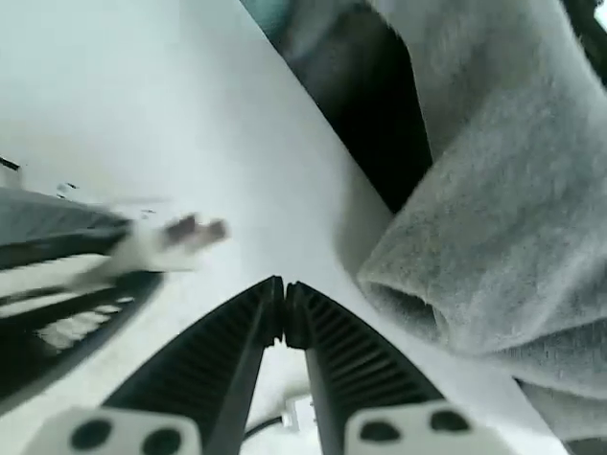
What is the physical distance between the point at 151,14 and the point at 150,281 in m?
0.382

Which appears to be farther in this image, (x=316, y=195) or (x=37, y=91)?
(x=316, y=195)

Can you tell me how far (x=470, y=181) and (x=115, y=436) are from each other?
0.296 m

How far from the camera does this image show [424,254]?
1.079ft

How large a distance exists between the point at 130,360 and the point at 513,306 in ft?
0.882

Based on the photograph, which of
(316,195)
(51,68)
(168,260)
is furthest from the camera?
(316,195)

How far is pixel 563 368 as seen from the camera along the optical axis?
0.314 meters

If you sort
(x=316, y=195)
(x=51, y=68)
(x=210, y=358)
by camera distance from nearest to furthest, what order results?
(x=210, y=358) → (x=51, y=68) → (x=316, y=195)

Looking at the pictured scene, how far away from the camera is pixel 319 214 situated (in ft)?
1.452

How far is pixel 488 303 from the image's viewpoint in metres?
0.298

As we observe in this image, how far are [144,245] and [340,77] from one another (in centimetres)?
36.2

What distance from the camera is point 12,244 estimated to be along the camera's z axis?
0.138 metres

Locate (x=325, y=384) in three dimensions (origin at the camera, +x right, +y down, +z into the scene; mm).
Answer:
(5, 34, 95)

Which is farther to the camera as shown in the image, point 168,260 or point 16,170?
point 16,170

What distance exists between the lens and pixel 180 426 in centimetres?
7.5

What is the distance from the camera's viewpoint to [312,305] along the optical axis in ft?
0.408

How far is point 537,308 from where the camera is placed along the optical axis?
291 mm

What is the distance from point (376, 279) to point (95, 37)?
1.086 feet

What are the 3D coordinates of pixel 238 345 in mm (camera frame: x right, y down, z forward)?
(-15, 27, 102)

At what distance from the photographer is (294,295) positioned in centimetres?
13.0

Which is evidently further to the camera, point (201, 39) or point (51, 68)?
point (201, 39)

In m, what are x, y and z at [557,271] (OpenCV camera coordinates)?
(0.161, 0.028, 0.281)

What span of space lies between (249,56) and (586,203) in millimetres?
360
